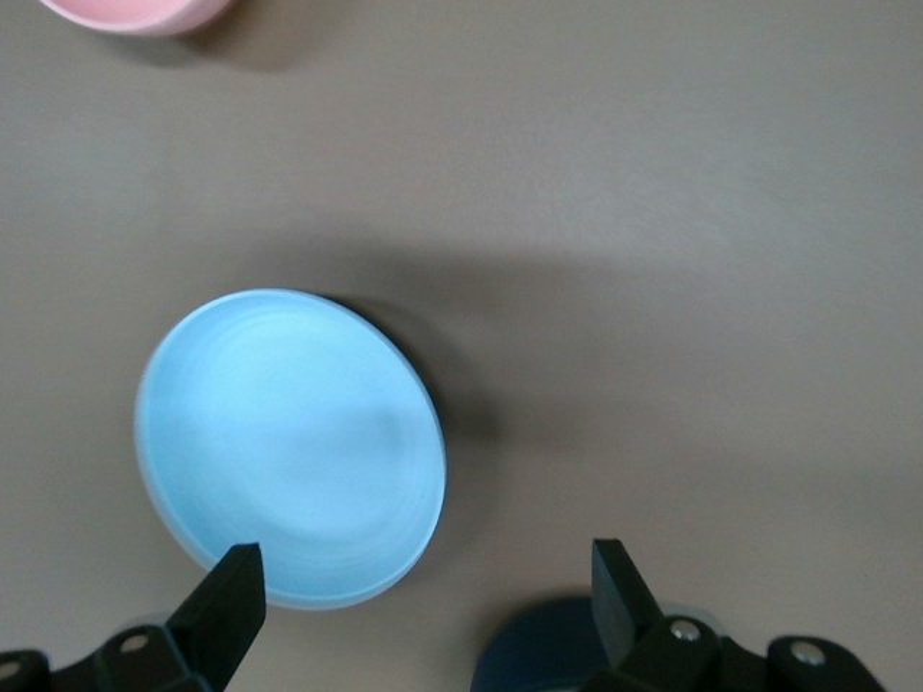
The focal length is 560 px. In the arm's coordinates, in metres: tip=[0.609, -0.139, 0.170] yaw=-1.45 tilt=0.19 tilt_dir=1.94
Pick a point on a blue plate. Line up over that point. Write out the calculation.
Blue plate: at (286, 426)
Where the gripper would land: (499, 400)
Gap right in the picture ≈ -0.138 m
Gap up in the picture ≈ -0.022 m
Picture right, in the arm's axes = (cos(yaw), sin(yaw)) = (cos(-1.45), sin(-1.45)) = (0.121, -0.993)
Picture up, in the arm's axes = (-sin(yaw), cos(yaw)) = (0.993, 0.121)
Move = gap right * picture right + gap up * picture up = -0.138 * (0.121, -0.993) + (-0.022) * (0.993, 0.121) = (-0.039, 0.134) m
Target = tip + move = (0.609, -0.139) + (-0.039, 0.134) = (0.570, -0.005) m
Distance to move = sqrt((-0.039)^2 + 0.134^2) = 0.140 m
Lined up before moving (within 0.02 m)? 0.140 >= 0.02, so no
